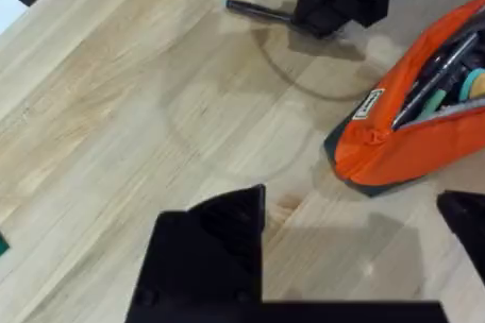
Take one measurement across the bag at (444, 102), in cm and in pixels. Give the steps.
Actual size ≈ 10.8 cm
Opposite edges: (409, 50), (476, 150)
Apparent size = √((476 - 409)² + (150 - 50)²) = 120 px
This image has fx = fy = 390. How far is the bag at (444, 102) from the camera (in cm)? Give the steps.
Distance = focal length · actual size / apparent size = 390 · 10.8 / 120 = 35.1 cm
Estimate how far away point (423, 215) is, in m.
0.39
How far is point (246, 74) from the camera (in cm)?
43.6
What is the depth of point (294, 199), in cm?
39.9
